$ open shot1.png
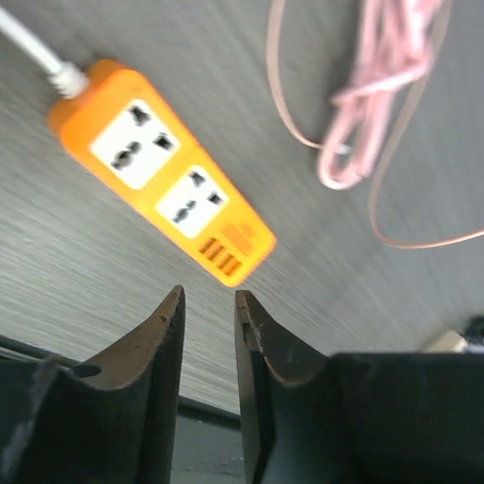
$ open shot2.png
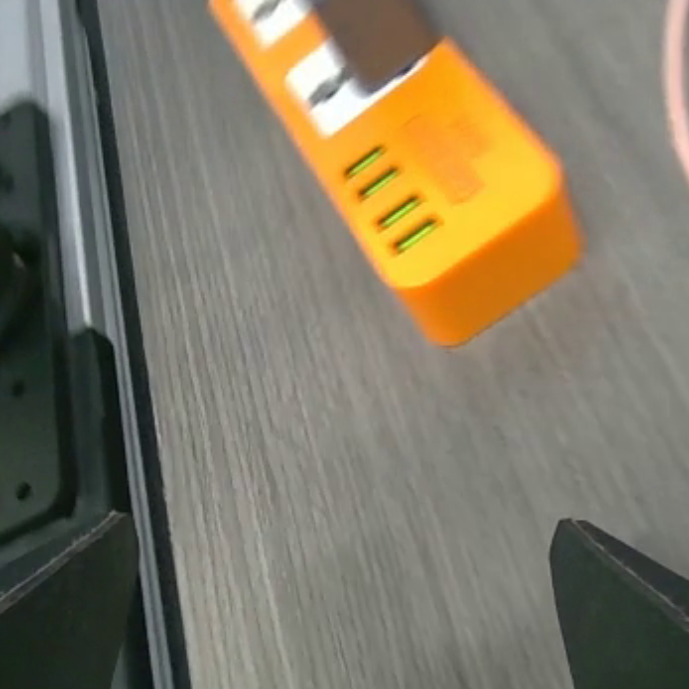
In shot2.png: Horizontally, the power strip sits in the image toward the right.
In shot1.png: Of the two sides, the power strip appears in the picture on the left.
